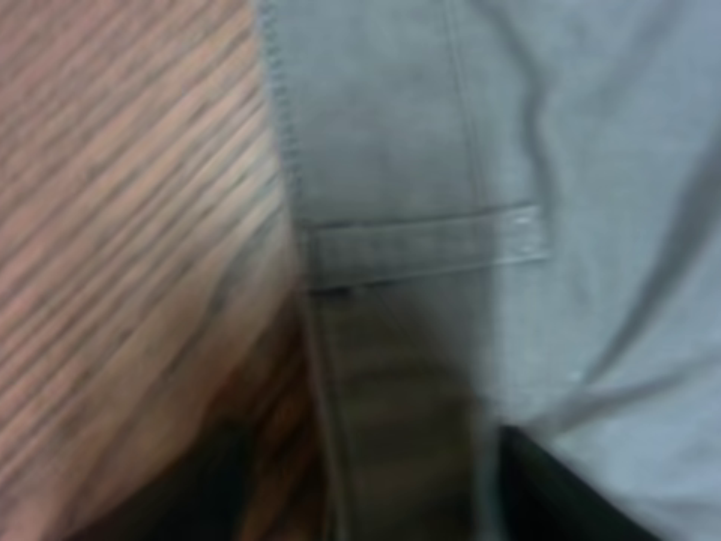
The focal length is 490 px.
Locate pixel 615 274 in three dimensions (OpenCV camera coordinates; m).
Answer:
(0.055, 0.001, 0.103)

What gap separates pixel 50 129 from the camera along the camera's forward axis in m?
0.103

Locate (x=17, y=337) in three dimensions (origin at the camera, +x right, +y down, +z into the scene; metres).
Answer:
(-0.070, 0.014, 0.101)

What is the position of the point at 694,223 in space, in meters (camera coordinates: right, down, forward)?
(0.075, -0.011, 0.106)

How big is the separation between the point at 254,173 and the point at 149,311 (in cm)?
3.6

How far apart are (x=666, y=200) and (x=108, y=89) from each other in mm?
123

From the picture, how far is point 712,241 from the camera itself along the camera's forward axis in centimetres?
10.6

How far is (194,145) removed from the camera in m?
0.104

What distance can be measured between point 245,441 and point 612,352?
3.06 inches

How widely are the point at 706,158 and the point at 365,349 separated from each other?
0.088 meters

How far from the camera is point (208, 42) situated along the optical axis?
0.104m

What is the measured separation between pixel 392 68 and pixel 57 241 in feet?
0.260

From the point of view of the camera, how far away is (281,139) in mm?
104

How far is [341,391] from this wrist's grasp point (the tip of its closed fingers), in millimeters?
12

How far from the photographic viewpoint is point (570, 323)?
0.103 m

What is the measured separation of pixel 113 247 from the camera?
10.3 centimetres

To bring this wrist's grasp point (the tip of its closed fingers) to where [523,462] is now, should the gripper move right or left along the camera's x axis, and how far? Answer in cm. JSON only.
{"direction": "right", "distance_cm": 2.4}

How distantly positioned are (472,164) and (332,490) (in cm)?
7.4

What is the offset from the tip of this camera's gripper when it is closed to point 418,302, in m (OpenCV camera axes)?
(0.010, -0.027, 0.007)

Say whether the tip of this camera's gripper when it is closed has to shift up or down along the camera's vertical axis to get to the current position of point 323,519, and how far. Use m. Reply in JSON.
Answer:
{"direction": "down", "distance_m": 0.017}

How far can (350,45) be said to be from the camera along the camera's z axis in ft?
0.346

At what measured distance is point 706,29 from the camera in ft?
0.357
